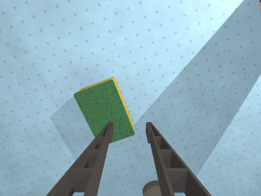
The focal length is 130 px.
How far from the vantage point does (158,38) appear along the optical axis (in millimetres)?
240

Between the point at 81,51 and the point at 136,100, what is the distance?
13.8 cm

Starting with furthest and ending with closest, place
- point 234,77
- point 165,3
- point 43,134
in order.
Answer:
point 43,134 → point 234,77 → point 165,3

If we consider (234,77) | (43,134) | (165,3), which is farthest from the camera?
(43,134)

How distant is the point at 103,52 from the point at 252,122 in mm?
351

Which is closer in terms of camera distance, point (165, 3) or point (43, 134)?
point (165, 3)

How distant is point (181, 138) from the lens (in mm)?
300

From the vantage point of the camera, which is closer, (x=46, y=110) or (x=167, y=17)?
(x=167, y=17)

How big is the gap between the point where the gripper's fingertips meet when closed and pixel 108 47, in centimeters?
16.0

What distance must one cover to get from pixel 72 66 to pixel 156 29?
16.5 cm

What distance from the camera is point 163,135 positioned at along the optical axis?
0.296 meters

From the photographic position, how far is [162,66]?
0.832ft

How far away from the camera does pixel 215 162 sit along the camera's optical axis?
321mm

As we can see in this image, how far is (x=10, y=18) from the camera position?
0.223 metres

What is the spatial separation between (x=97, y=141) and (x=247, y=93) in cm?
31.8

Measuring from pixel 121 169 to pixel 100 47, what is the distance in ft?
0.900

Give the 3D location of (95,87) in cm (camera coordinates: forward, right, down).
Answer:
(22.0, -5.7, -1.6)

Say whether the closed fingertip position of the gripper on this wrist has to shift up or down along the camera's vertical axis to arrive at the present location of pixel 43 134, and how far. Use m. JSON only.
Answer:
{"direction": "down", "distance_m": 0.047}

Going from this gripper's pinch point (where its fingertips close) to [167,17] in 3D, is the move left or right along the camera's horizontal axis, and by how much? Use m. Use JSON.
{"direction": "right", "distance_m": 0.064}

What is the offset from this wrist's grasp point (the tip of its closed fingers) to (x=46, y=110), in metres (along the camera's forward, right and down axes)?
(0.125, -0.170, -0.006)

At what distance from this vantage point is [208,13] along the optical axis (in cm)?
23.1

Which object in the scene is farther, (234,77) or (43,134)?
(43,134)

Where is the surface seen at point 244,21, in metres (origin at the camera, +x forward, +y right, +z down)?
(0.237, 0.202, -0.135)

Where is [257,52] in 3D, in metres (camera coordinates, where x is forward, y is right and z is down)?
(0.253, 0.241, -0.085)

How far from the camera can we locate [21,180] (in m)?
0.317

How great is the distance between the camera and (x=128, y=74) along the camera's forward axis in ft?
0.838

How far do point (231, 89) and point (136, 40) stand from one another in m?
0.215
